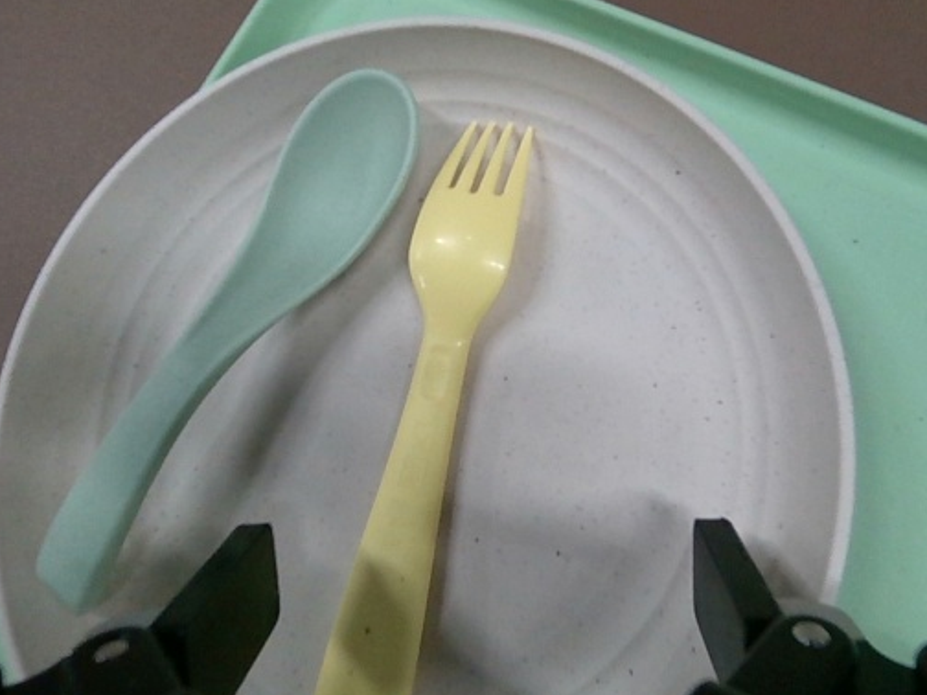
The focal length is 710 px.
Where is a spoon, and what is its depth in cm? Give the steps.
Pixel: (348, 155)
Endpoints: (72, 607), (396, 79)
Span in pixels = √((396 − 72)² + (607 − 79)²) = 619 px
Actual span ≈ 14.5 cm
Distance = focal length × actual span / span in pixels = 710 × 14.5 / 619 = 16.6 cm
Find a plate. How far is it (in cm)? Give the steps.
Pixel: (659, 385)
Endpoints: (4, 370), (845, 370)
Span in pixels = 845 − 4 = 841 px
Actual span ≈ 19.5 cm
Distance = focal length × actual span / span in pixels = 710 × 19.5 / 841 = 16.5 cm
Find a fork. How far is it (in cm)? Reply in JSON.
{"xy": [466, 225], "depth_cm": 17.6}
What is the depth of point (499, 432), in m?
0.175
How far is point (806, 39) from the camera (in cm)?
19.5
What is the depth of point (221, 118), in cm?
18.6
